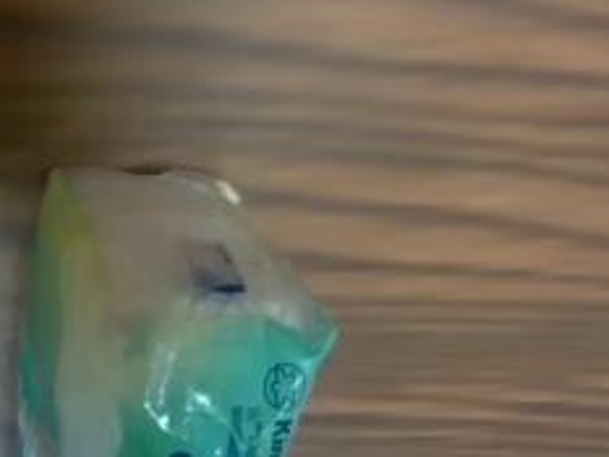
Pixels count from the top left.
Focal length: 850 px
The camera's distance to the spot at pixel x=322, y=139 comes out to 13 cm.
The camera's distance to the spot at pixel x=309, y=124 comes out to 13 cm.
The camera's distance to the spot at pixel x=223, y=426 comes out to 7 cm.
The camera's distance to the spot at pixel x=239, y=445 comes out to 8 cm.
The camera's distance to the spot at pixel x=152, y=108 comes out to 12 cm.
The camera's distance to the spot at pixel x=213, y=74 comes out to 12 cm.
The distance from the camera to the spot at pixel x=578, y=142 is 15 cm.
